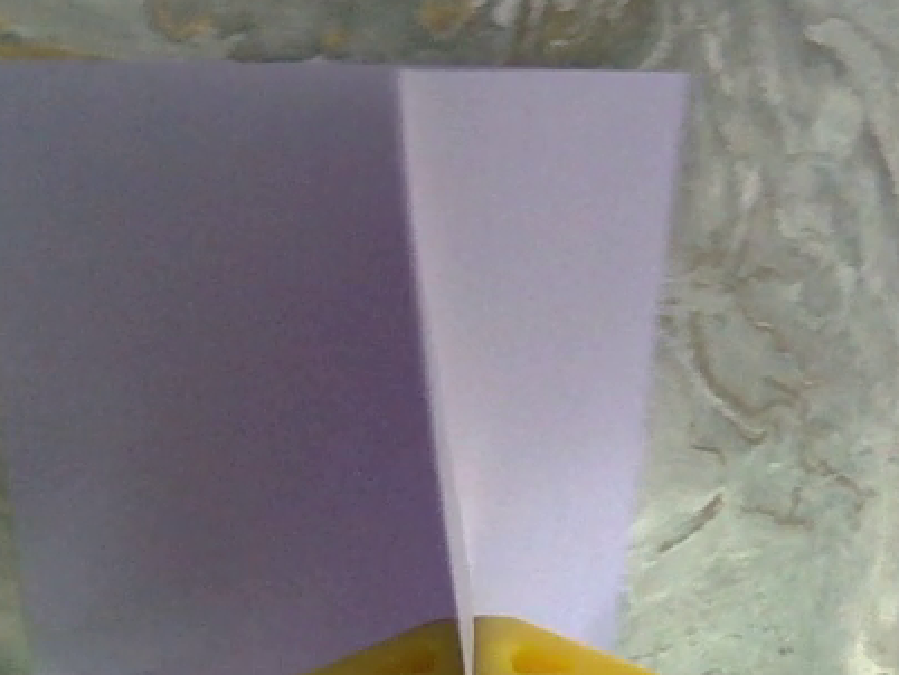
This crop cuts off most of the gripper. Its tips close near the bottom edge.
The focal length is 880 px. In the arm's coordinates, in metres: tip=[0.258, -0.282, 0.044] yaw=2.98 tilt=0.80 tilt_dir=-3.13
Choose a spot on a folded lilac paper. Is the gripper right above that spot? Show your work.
Folded lilac paper: at (314, 407)
Where the gripper would land: (301, 558)
Error right in the image: about 0.003 m
Error up in the image: about 0.020 m
Image right, in the arm's axes = (cos(yaw), sin(yaw)) = (cos(2.98), sin(2.98)) = (-0.987, 0.161)
Image up, in the arm's axes = (-sin(yaw), cos(yaw)) = (-0.161, -0.987)
Move = error right * image right + error up * image up = 0.003 * (-0.987, 0.161) + 0.020 * (-0.161, -0.987) = (-0.006, -0.019) m
New position = tip + move = (0.258, -0.282) + (-0.006, -0.019) = (0.252, -0.301) m
Length of the move = sqrt((-0.006)^2 + (-0.019)^2) = 0.01992 m
Lined up (within 0.02 m)? 0.01992 < 0.02, so yes
